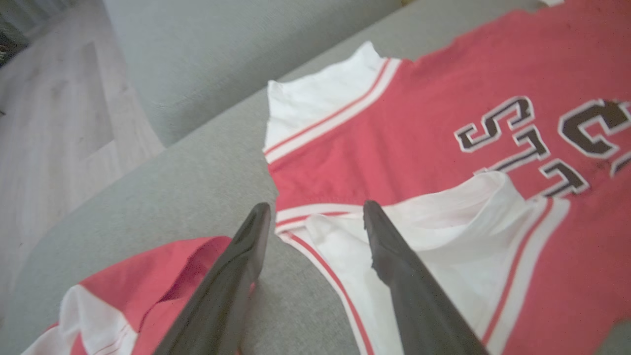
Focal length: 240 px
Find which of pixel column 463, row 139 and pixel column 185, row 13 lies farther from the camera.
pixel column 185, row 13
In terms of distance to the camera, which is greater: pixel column 397, row 275 or pixel column 154, row 216?
pixel column 154, row 216
What's nearer the camera in this picture, pixel column 575, row 90 or pixel column 514, row 23?
pixel column 575, row 90
Pixel column 515, row 317 is how far from the camera, in centimeters?
13.2 cm
I'm wondering how far pixel column 185, row 13 is from pixel column 575, row 90. Report lengths in centimeters.
61.5 cm
How far off is pixel column 514, row 23 from pixel column 463, row 139, in centimeters?
15.0 cm
